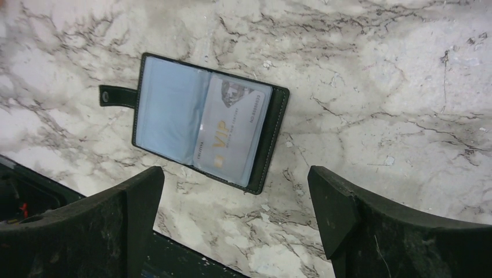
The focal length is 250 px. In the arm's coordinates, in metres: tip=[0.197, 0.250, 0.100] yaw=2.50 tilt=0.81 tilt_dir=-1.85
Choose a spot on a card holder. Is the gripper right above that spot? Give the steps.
Card holder: at (209, 112)
Where the gripper would land: (272, 149)
Offset right in the image: about -0.060 m
Offset up in the image: about 0.033 m
Image right, in the arm's axes = (cos(yaw), sin(yaw)) = (cos(2.50), sin(2.50)) = (-0.801, 0.598)
Image up, in the arm's axes = (-sin(yaw), cos(yaw)) = (-0.598, -0.801)
Move = offset right * image right + offset up * image up = -0.060 * (-0.801, 0.598) + 0.033 * (-0.598, -0.801) = (0.028, -0.062) m
Goal = tip + move = (0.197, 0.250) + (0.028, -0.062) = (0.225, 0.188) m
Length of the move = sqrt(0.028^2 + (-0.062)^2) = 0.068 m
Lined up (within 0.02 m)? 0.068 >= 0.02, so no
